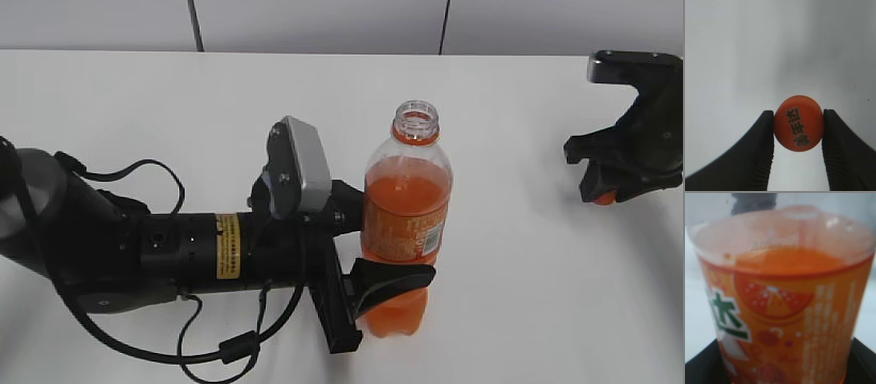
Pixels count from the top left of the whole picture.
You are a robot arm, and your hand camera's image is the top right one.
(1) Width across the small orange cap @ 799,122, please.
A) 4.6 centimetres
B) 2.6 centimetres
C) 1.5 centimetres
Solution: B
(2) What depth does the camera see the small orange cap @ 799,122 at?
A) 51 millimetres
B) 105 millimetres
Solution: B
